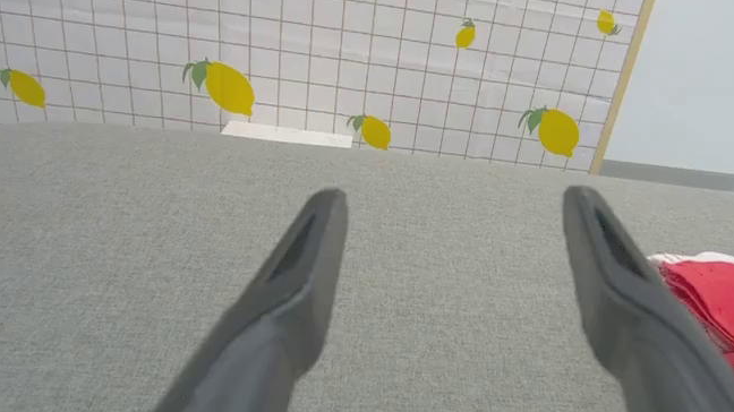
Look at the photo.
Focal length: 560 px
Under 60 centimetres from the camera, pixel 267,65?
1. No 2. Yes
1. No
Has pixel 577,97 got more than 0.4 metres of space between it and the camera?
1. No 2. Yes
2. Yes
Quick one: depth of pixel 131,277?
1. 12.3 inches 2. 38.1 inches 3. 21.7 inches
1. 12.3 inches
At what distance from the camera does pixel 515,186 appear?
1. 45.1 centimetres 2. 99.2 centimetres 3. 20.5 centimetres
1. 45.1 centimetres
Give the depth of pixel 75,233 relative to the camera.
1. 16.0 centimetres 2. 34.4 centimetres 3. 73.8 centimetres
2. 34.4 centimetres
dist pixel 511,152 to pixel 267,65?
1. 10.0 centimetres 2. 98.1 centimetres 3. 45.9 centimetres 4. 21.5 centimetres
3. 45.9 centimetres
